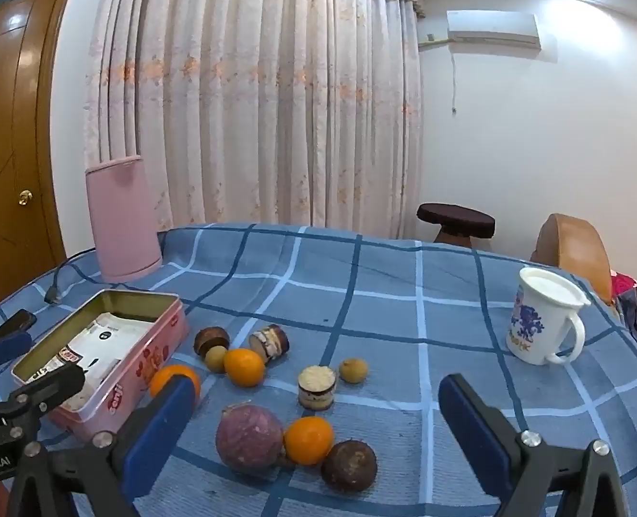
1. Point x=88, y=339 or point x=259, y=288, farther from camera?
Point x=259, y=288
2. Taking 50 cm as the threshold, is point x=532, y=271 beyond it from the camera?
No
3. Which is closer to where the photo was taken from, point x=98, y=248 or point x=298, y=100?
Point x=98, y=248
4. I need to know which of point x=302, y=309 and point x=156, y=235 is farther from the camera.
Point x=156, y=235
